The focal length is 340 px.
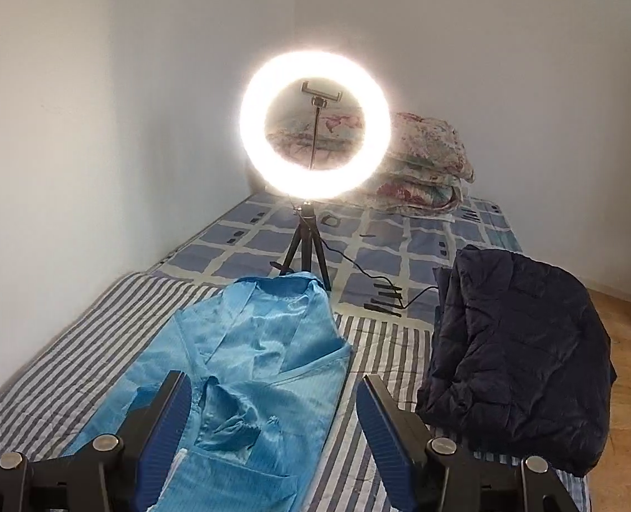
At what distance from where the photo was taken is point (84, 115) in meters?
0.518

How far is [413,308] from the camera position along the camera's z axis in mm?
645

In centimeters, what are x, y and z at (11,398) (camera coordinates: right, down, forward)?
(-46.6, 21.6, 33.5)

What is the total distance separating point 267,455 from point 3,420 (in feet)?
1.317

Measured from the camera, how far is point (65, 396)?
383 mm

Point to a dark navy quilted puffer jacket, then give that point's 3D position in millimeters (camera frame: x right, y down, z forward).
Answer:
(523, 351), at (250, 105, 337)

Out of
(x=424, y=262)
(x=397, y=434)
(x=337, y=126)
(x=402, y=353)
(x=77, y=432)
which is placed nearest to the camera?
(x=397, y=434)

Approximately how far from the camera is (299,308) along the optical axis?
57.1 cm

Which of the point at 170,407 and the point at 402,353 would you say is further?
the point at 402,353

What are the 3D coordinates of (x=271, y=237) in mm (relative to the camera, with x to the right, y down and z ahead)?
(-115, -49, 894)

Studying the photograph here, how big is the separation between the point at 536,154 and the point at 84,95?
1.677 meters

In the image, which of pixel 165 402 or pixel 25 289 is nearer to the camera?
pixel 165 402

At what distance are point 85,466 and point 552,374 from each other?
428mm

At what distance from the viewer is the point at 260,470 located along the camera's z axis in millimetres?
315

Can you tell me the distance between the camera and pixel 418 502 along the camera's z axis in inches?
2.37

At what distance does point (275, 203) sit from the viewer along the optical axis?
114.2 cm

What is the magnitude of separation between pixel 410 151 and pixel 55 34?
982mm

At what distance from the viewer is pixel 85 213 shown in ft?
1.904
